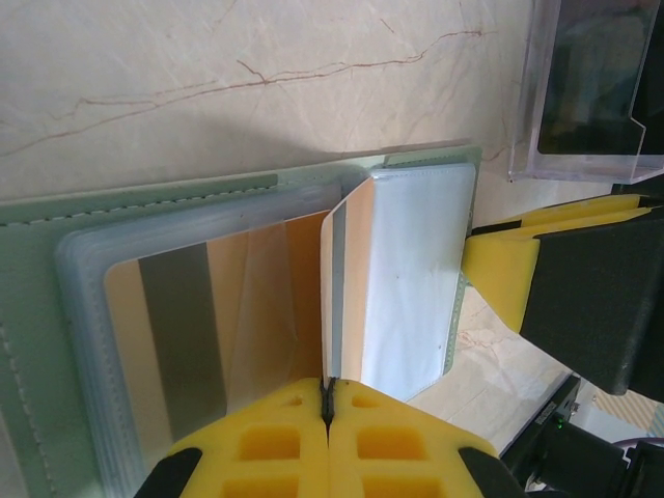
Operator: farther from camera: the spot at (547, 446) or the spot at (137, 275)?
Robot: The spot at (547, 446).
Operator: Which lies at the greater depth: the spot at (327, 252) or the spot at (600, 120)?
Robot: The spot at (600, 120).
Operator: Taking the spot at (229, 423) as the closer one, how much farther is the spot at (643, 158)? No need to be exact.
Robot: 4 inches.
